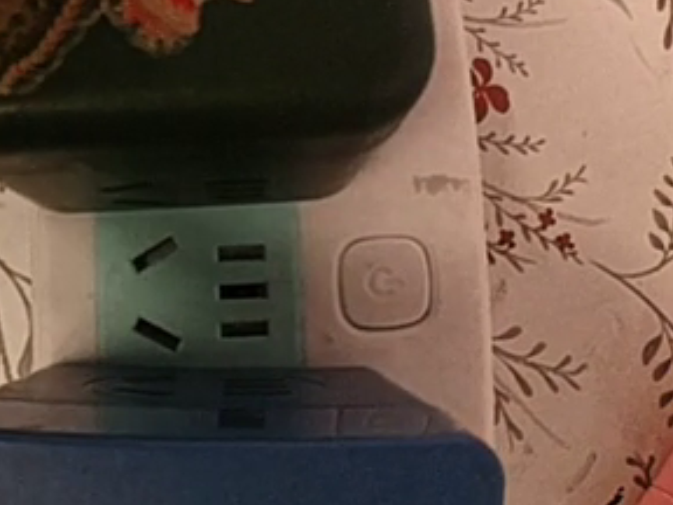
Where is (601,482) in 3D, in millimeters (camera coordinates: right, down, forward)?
(59, 51, 165)

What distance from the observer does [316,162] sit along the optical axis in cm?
9.1

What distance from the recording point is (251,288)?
0.413 feet

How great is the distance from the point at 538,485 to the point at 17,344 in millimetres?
113

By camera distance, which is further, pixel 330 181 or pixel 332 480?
pixel 330 181

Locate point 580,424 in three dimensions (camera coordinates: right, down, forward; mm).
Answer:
(53, 37, 165)

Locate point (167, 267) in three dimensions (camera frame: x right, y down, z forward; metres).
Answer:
(-0.027, 0.003, 0.124)

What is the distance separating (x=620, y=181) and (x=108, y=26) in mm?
130

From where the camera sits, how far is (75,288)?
12.5 cm

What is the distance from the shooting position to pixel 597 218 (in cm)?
16.8

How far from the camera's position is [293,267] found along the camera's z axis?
5.08 inches

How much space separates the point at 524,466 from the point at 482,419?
3.5 cm

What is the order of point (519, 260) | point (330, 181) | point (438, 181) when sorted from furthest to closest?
point (519, 260) > point (438, 181) > point (330, 181)

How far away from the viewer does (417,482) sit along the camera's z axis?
0.072 m

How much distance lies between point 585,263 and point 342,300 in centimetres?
6.4

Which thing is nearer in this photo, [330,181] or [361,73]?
[361,73]

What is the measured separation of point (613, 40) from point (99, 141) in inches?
5.34

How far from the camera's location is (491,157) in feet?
0.546

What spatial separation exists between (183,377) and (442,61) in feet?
0.230

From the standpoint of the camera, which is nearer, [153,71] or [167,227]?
[153,71]

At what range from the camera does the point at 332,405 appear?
0.297 ft

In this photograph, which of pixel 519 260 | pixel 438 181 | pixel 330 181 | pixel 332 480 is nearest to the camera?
pixel 332 480

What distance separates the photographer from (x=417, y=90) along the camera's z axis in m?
0.077
